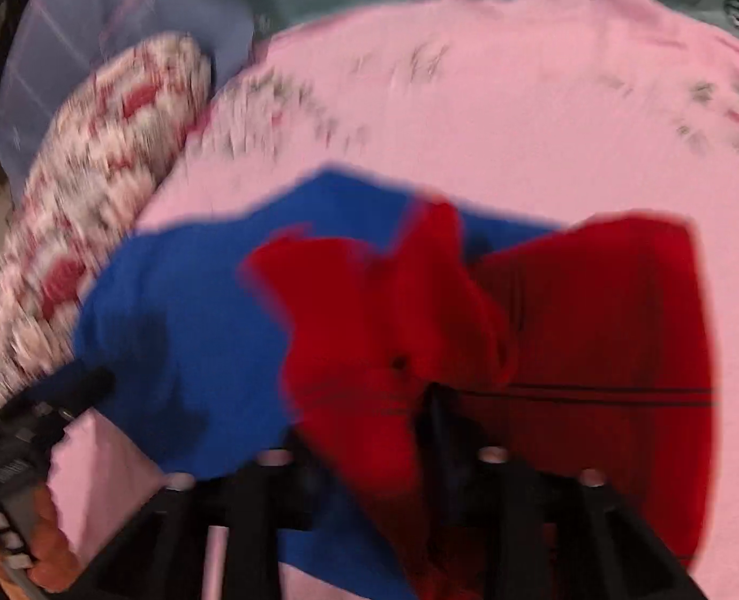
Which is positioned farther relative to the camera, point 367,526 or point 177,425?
point 177,425

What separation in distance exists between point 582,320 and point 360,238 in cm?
11.1

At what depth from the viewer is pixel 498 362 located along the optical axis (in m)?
0.106

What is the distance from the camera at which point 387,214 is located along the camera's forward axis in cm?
16.4

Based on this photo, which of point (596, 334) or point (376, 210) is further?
point (376, 210)

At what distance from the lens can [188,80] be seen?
365 millimetres

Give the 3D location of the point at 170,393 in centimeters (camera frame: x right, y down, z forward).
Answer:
(-12.6, 5.7, 17.3)

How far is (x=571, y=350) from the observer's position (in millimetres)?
99

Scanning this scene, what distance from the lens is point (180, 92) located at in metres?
0.361

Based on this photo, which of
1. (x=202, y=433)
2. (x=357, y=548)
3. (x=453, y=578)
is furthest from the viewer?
(x=202, y=433)

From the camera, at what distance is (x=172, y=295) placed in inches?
8.04

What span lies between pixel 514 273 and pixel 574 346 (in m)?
0.035

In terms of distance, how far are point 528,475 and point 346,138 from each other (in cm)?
25.6

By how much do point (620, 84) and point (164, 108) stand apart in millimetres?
541

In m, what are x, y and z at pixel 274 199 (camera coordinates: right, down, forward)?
(-0.061, -0.064, 0.198)

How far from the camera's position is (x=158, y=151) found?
1.179 ft

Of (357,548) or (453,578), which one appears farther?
(357,548)

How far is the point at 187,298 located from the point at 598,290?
0.747ft

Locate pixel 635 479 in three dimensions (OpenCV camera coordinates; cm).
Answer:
(9.2, 6.2, 7.3)

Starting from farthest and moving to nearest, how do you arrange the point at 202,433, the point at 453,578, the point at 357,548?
1. the point at 202,433
2. the point at 357,548
3. the point at 453,578

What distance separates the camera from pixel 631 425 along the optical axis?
3.22 inches

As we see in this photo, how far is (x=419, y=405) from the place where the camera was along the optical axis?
4.10 inches

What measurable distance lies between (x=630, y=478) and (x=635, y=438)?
0.049 ft
